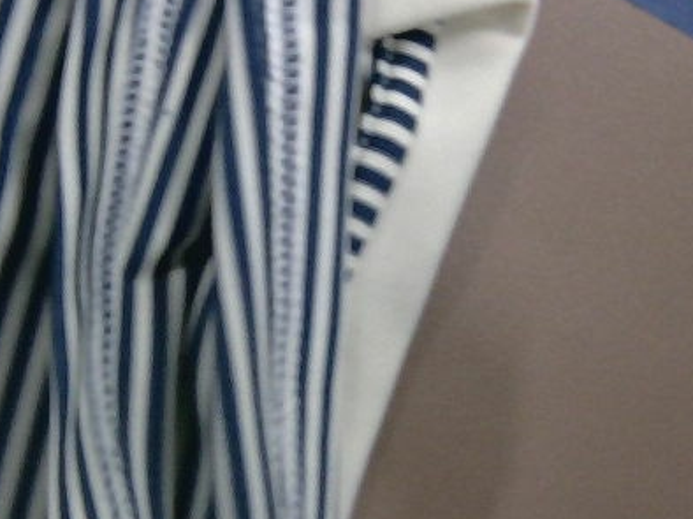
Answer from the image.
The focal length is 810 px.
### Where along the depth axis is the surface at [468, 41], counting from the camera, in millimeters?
168 millimeters

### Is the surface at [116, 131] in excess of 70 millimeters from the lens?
Yes

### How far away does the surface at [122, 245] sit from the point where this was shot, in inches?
5.5 inches

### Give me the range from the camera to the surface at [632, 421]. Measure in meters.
0.193 meters

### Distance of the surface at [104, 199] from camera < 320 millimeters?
Yes

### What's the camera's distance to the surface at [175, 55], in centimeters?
14.5 centimeters

